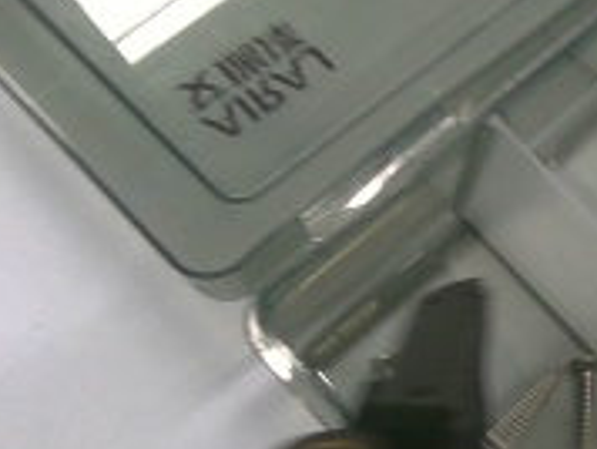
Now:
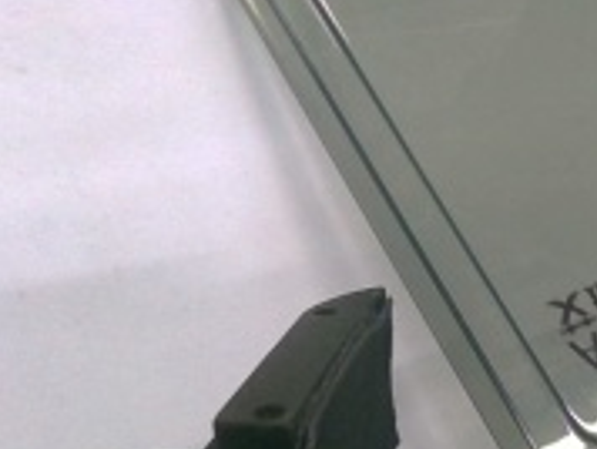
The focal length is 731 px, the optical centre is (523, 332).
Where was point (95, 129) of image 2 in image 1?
out of view
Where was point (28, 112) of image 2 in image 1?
out of view
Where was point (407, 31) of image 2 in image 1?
out of view
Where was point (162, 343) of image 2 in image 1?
out of view
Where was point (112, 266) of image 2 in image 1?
out of view
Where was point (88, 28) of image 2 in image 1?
out of view
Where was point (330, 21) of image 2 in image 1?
out of view
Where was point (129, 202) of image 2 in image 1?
out of view
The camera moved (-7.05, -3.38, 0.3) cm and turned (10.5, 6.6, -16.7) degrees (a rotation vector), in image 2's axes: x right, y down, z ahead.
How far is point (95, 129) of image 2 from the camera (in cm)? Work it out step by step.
In image 1: out of view, so can't triangulate
Estimated depth ≈ 12.4 cm
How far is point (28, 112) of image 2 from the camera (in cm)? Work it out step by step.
In image 1: out of view, so can't triangulate
Estimated depth ≈ 12.1 cm
